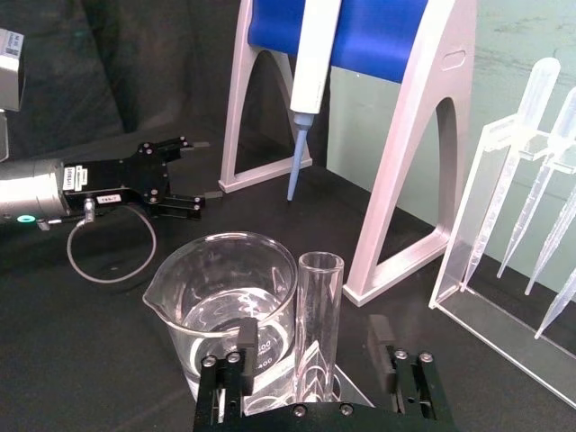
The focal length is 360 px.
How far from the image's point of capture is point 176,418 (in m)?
0.28

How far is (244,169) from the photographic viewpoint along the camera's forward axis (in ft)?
2.05

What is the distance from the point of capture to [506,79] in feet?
1.96

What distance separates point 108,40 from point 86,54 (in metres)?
0.05

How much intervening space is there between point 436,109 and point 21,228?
0.53 m

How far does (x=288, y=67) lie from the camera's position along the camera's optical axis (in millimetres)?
507

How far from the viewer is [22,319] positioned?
0.35 meters

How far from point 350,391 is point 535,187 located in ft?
0.68

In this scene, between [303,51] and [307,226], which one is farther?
[307,226]

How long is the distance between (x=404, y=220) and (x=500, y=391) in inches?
9.24

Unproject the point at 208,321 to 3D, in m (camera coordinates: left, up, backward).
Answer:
(0.060, -0.080, -0.270)

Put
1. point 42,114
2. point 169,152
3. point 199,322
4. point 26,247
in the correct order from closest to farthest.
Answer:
point 199,322 < point 169,152 < point 26,247 < point 42,114

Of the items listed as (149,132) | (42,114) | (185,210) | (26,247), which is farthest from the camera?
(149,132)

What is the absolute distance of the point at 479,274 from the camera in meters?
0.39

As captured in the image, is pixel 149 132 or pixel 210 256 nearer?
pixel 210 256

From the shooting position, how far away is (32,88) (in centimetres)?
62.6

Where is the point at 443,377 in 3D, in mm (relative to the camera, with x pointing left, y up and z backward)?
(-130, -134, -294)

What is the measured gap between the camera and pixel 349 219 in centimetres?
48.5

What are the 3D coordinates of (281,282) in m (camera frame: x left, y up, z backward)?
(0.004, -0.048, -0.261)

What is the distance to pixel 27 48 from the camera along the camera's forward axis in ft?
1.95

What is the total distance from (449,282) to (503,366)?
0.08 metres

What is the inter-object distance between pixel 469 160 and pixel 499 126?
1.630 feet

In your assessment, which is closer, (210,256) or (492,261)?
(210,256)
